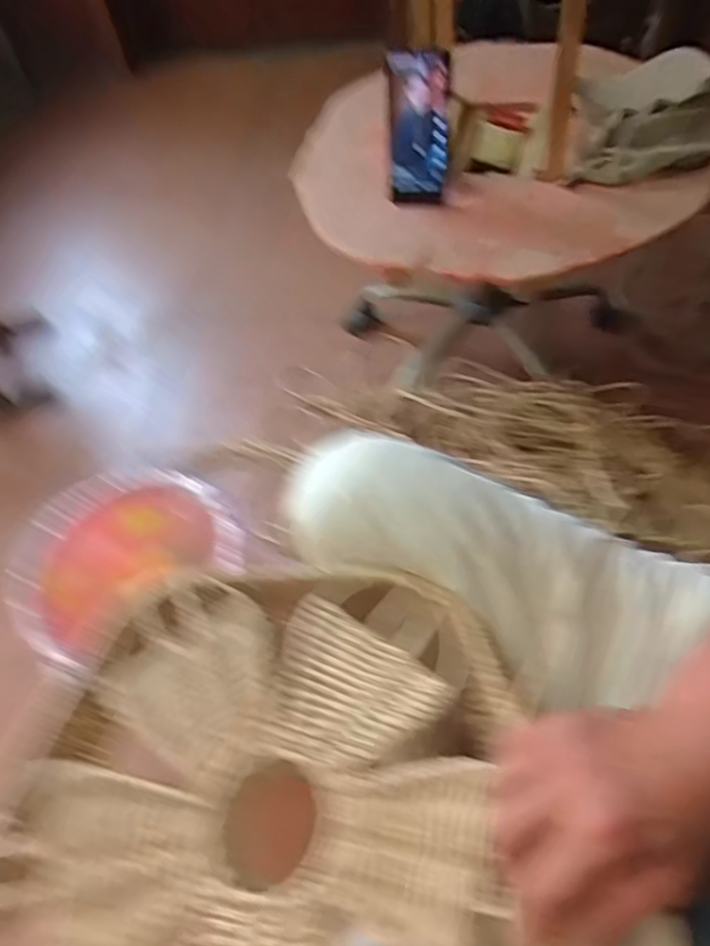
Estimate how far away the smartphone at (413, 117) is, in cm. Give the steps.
Edges: (418, 49), (418, 203)
Actual size across the line of sight ≈ 18.3 cm
Size in pixels = 203 − 49 = 154 px
Focal length ≈ 620 px
Distance = focal length × actual size / size in pixels = 620 × 18.3 / 154 = 73.7 cm
